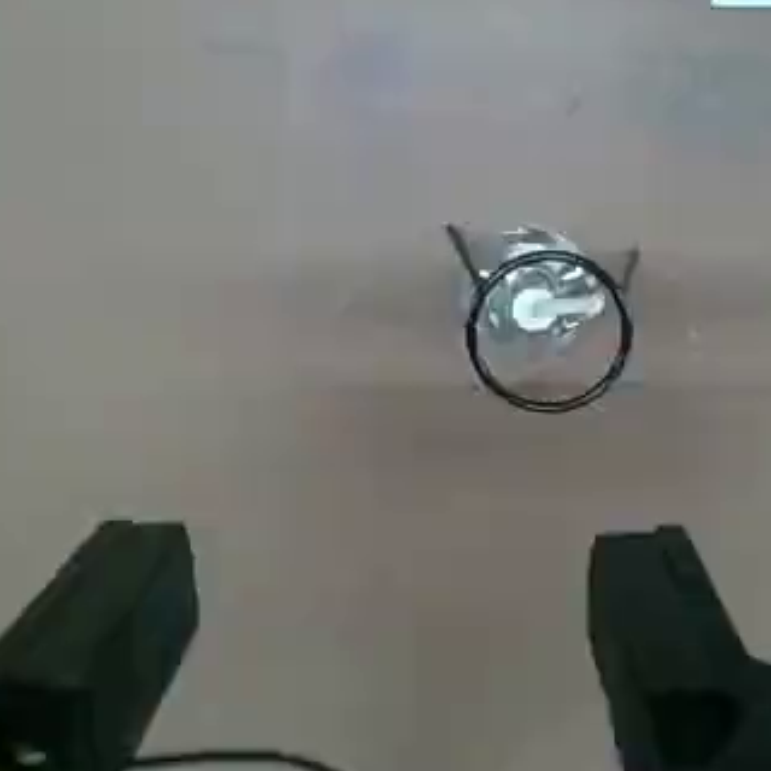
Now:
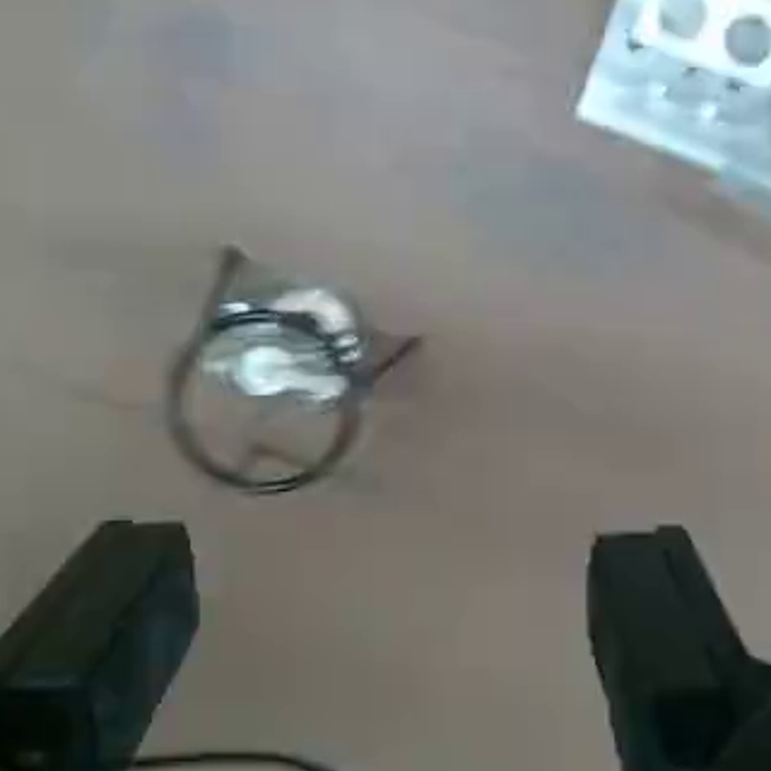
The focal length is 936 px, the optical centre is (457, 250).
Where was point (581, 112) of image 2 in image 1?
[717, 0]
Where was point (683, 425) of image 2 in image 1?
out of view
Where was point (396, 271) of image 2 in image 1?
[603, 195]
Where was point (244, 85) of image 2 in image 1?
[422, 83]
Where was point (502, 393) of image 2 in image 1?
[730, 271]
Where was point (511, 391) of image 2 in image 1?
[738, 266]
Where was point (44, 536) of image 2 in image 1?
[383, 514]
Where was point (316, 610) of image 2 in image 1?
[630, 508]
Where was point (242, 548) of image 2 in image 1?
[549, 474]
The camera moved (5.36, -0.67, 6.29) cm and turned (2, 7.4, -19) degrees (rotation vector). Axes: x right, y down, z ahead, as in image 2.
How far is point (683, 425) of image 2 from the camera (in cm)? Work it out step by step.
Same point in image 1: out of view, so can't triangulate
Estimated depth: about 53.8 cm
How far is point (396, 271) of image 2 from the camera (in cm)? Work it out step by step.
Same point in image 1: (603, 195)
Lens distortion: small
Without the rotation = (603, 195) rotated by (-2, -7.4, 19) degrees = (487, 258)
Shift in x = 487 - 396 = 91 px
Pixels from centre = 487 - 457 = 30 px
Depth = (focal length * move right - pixels from centre * move ahead) / shift = (936 * 5.36 - 30 * 6.29) / 91 = (5016.96 - 188.7) / 91 = 4828.26 / 91 = 53.1 cm
